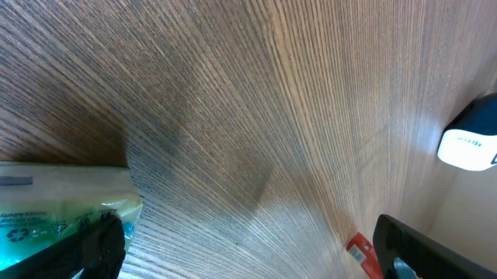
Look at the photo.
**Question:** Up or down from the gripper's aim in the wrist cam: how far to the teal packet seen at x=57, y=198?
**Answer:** About 20 millimetres up.

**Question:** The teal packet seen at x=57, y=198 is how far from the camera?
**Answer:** I'd say 81 millimetres.

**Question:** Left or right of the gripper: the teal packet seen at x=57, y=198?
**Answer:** left

